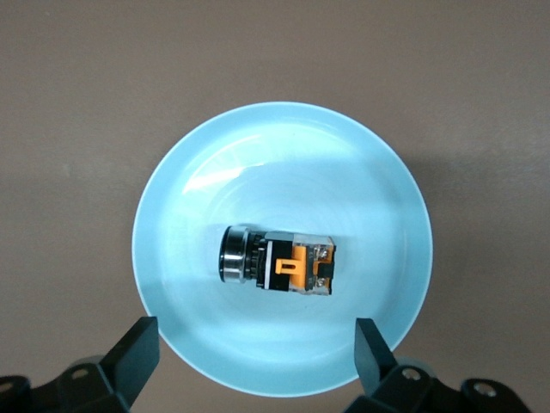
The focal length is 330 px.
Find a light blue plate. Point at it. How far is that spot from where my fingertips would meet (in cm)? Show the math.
Where the fingertips would meet: at (256, 336), depth ~ 16.4 cm
Light blue plate: at (278, 165), depth ~ 21.4 cm
Forward = object depth - fingertip depth = 21.4 - 16.4 = 5.0 cm
Right of the fingertips ~ 1.1 cm
Down from the fingertips ~ -9.1 cm
Total distance = sqrt(forward**2 + right**2 + down**2) = sqrt(5.0**2 + 1.1**2 + (-9.1)**2) = 10.4 cm
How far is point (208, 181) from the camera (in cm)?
21.5
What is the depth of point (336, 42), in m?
0.210
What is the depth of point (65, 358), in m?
0.239
